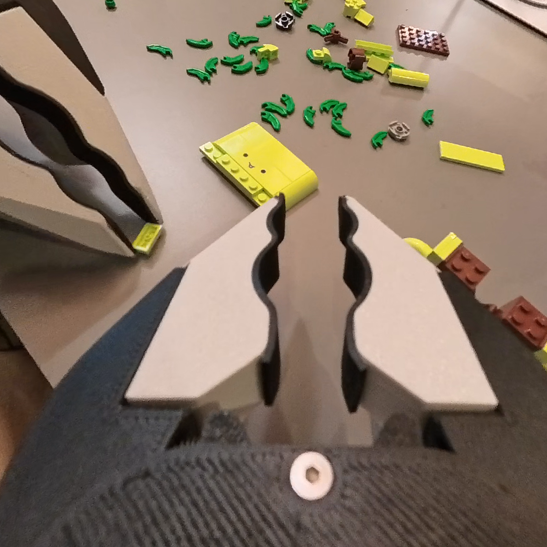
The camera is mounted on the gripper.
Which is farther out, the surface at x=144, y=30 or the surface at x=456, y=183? surface at x=144, y=30
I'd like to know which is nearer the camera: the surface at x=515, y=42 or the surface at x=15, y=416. surface at x=15, y=416
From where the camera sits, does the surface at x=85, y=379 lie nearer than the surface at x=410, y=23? Yes
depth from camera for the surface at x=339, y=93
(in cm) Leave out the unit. 25.5
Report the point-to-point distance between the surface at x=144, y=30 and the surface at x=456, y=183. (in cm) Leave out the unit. 26.1
